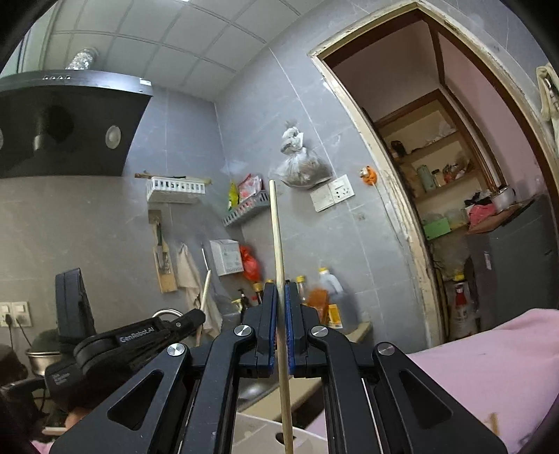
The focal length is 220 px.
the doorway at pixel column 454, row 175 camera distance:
1.353 metres
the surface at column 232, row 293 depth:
0.948 metres
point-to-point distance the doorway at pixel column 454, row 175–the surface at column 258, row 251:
1.781 metres
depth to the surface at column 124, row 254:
0.661 metres
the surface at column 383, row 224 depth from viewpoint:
0.670 metres
